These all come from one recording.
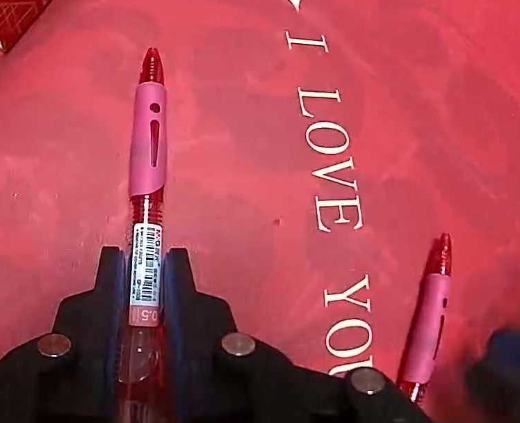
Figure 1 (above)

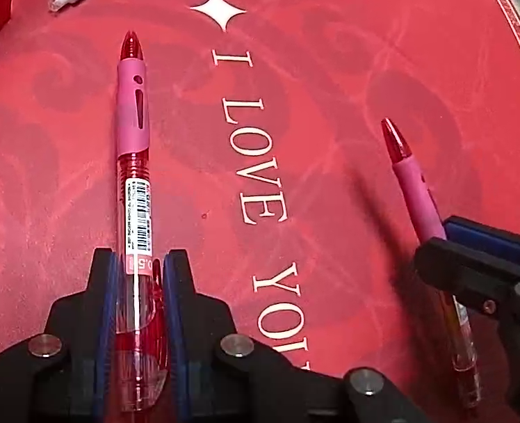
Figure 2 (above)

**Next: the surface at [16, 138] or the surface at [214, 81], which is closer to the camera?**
the surface at [16, 138]

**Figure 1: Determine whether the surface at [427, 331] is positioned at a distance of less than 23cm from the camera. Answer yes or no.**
yes

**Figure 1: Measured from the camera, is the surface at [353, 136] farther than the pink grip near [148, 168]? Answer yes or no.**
yes

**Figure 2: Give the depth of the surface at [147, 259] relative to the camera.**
12.0cm

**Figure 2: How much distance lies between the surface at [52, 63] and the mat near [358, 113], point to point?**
14.3cm

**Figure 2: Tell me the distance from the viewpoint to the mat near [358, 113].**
20.1cm

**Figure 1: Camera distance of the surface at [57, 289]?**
11.7cm

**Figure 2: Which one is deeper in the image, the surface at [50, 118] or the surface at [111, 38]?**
the surface at [111, 38]

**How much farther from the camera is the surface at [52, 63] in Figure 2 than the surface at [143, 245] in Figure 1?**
2.9cm

